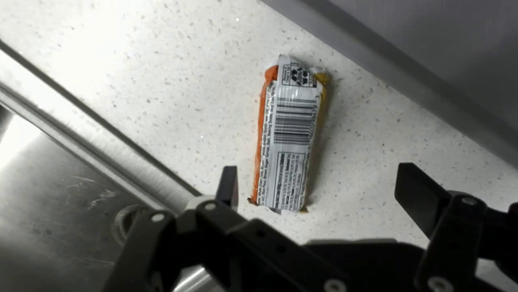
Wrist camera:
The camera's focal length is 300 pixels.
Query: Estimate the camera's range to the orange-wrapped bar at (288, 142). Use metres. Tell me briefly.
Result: Relative to the camera, the orange-wrapped bar at (288, 142) sits at a depth of 0.198 m.
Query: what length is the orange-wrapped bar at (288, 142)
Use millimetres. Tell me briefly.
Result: The real-world length of the orange-wrapped bar at (288, 142) comes to approximately 109 mm.
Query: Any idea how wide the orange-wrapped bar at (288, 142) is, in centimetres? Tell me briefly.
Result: Edge to edge, the orange-wrapped bar at (288, 142) spans 4.1 cm.
